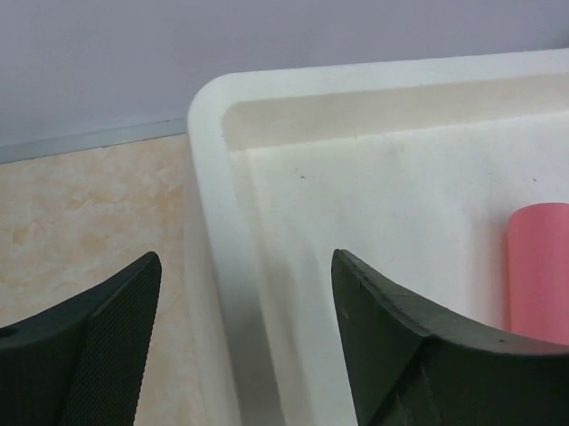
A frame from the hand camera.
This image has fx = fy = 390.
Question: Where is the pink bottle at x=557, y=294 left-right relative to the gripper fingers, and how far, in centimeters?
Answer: right 12.6

